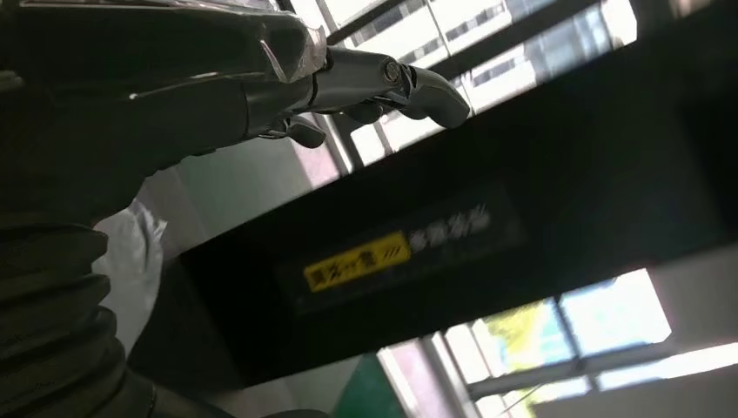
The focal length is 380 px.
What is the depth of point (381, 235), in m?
0.309
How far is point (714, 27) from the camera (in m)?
0.226
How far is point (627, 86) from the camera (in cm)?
24.3
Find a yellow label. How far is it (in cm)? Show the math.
Position in the image: (385, 252)
Endpoints: (352, 249), (362, 275)
Size in the image = sqrt((362 - 352)^2 + (275 - 249)^2) = 28 px
True size ≈ 2.4 cm
Depth = focal length * true size / size in the image = 380 * 2.4 / 28 = 32.6 cm
